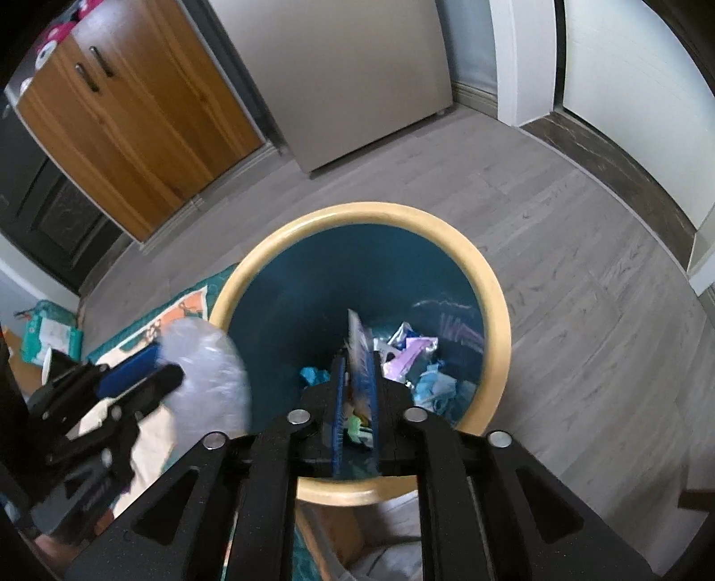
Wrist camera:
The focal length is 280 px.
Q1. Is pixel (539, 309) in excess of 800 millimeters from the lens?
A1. No.

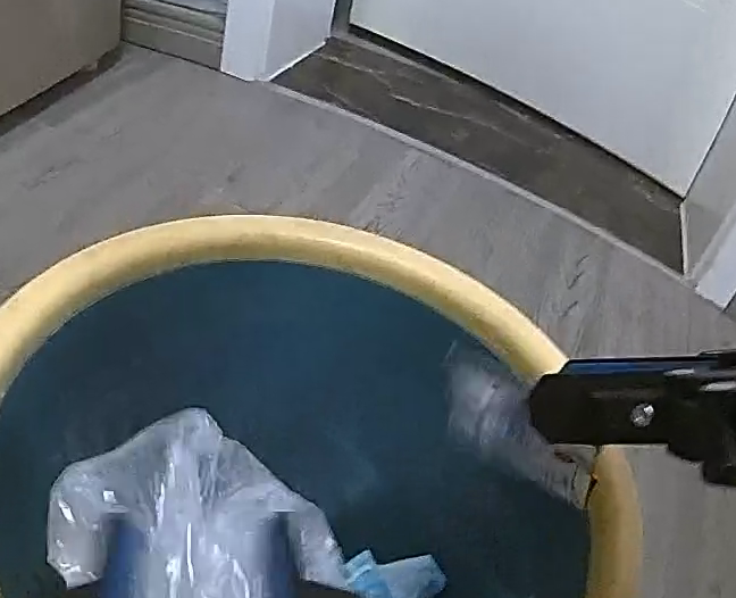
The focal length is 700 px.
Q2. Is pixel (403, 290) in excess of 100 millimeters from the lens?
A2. Yes.

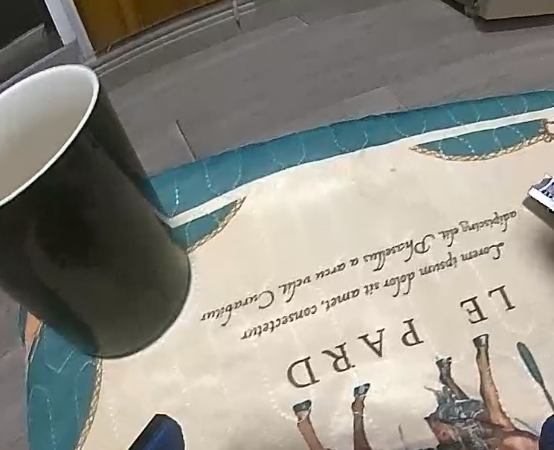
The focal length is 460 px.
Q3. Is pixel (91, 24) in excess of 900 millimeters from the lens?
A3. No.

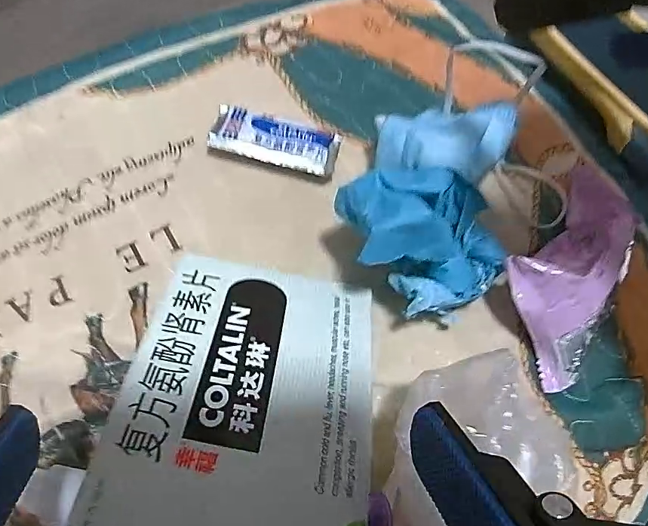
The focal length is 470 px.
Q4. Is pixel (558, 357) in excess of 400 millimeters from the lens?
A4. No.

